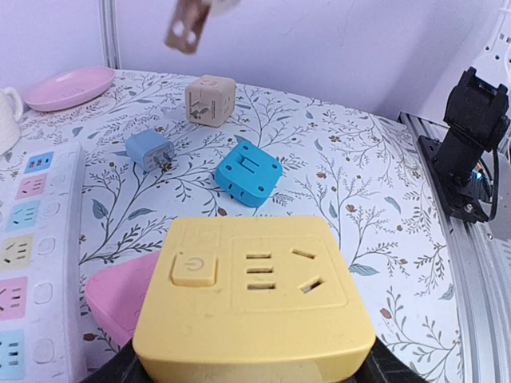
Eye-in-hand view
Suppose someone mistakenly exchanged the positions of the pink block near (116, 291) and the white cube near (210, 96). Would the white cube near (210, 96) end up on the left or right of the pink block near (116, 291) from this camera's view?
Left.
Trimming a strip off just one side edge, which side, right or left, would you crop to cut out the white cube near (210, 96) but keep the pink block near (116, 291)?
Right.
Suppose one were moved onto the camera's line of sight to the other, both keeping their distances. Which of the white cube near (210, 96) or the pink block near (116, 291) would be blocked?
The white cube.
